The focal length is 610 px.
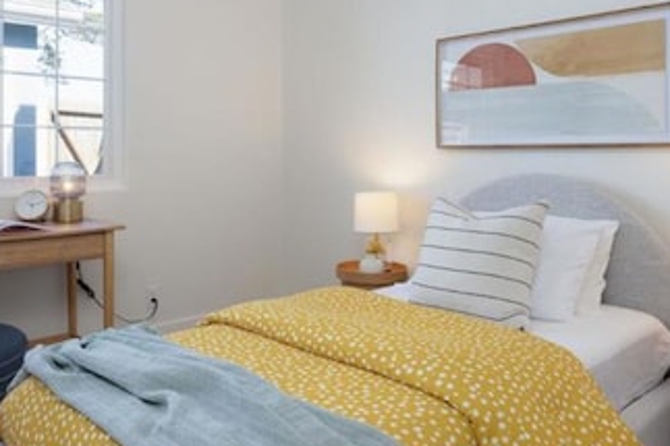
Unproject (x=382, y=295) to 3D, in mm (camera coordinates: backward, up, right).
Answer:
(-2589, -287, 185)

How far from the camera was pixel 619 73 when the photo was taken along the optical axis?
2667mm

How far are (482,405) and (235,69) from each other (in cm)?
292

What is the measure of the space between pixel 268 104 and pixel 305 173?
0.55m

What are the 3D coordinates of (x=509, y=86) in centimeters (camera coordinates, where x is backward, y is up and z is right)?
(-301, 68, 84)

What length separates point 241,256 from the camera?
4.04 meters

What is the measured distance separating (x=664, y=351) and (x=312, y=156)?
88.5 inches

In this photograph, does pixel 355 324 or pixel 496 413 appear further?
pixel 355 324

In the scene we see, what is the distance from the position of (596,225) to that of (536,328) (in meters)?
0.58

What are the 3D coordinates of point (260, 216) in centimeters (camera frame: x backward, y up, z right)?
(-412, 5, -52)

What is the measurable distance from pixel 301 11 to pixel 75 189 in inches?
76.0

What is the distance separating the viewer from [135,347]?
70.8 inches

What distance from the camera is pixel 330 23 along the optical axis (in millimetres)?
3787

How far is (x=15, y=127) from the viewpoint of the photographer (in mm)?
3070

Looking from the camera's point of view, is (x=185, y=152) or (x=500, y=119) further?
(x=185, y=152)

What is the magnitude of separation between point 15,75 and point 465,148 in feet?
7.93

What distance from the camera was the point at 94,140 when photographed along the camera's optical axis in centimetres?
337

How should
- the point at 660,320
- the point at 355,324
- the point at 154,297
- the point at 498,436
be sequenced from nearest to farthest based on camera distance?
the point at 498,436 < the point at 355,324 < the point at 660,320 < the point at 154,297

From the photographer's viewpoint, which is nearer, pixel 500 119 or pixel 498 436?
pixel 498 436

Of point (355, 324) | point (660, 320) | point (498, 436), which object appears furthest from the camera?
point (660, 320)

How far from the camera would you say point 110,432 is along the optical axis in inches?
54.2

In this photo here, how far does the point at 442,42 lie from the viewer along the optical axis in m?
3.24

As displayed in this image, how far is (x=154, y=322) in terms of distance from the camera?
11.9 feet
